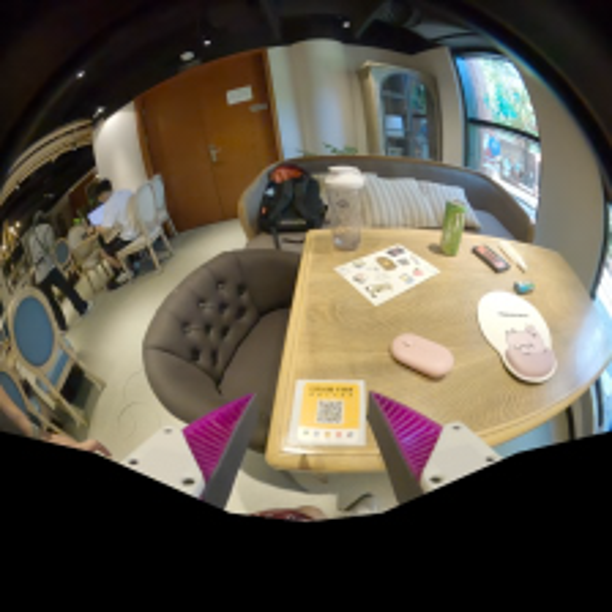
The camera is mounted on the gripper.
Let me check the distance from the green bottle at (452,228) to the printed sheet at (389,271). No need to be exact.
Approximately 222 millimeters.
What is the depth value of the printed sheet at (389,271)? No need to be exact.
Approximately 523 millimeters.
Is the green bottle at (452,228) nearer the camera than the long light-wood table at (454,326), or is it the reverse?
The long light-wood table.
Give an estimate of the distance between the long light-wood table at (454,326) and the grey tufted armchair at (219,321). No need to be exact.
Approximately 642 millimeters.
